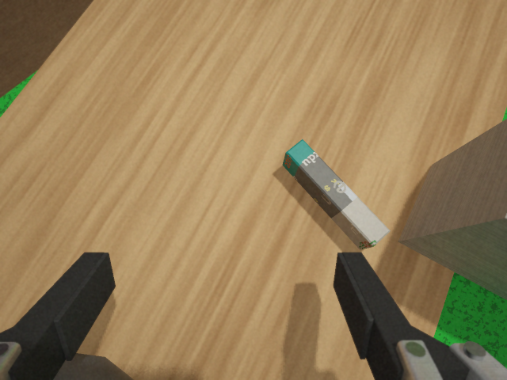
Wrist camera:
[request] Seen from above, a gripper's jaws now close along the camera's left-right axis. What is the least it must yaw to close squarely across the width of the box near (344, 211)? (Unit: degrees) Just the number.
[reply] 40
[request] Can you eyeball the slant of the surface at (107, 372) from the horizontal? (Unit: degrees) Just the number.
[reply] 88
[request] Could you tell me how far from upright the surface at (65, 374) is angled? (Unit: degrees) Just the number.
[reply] 21
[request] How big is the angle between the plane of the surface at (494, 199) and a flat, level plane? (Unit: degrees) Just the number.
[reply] 90
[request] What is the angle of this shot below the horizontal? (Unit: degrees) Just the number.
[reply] 75
